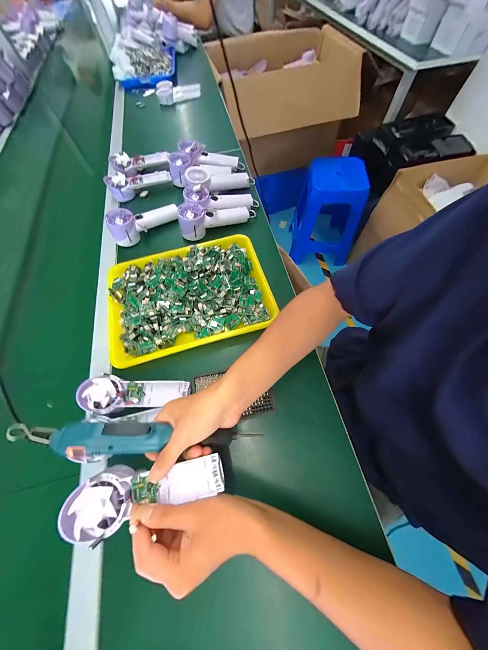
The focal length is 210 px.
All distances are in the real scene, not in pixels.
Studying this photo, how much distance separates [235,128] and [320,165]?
429 mm

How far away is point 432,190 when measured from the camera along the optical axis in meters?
0.920

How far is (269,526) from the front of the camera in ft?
0.780

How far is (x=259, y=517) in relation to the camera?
0.242 metres

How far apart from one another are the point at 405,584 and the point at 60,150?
5.842ft

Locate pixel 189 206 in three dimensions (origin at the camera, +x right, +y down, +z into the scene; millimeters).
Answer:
(-132, -285, 507)

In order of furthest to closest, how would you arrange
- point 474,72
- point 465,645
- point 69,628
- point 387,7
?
point 387,7 → point 474,72 → point 69,628 → point 465,645

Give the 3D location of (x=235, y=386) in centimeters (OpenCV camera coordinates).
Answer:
(-1.1, 7.8, 26.8)

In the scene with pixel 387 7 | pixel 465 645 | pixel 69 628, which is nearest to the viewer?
pixel 465 645

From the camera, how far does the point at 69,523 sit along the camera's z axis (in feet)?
0.771

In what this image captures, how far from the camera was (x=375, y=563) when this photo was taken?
24.7cm

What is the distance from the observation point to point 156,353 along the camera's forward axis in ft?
1.286

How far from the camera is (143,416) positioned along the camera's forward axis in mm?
357

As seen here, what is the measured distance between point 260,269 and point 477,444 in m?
0.406

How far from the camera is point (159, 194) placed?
0.626 m

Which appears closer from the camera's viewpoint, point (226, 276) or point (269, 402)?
point (269, 402)

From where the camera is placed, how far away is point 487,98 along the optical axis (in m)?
0.844

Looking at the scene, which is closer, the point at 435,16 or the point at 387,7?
the point at 435,16

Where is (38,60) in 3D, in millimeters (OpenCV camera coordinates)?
(-930, -1197, 956)

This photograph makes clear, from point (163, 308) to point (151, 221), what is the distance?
0.912 feet

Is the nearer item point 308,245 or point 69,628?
point 69,628

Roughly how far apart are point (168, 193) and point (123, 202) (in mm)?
128

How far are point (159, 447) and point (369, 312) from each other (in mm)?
327
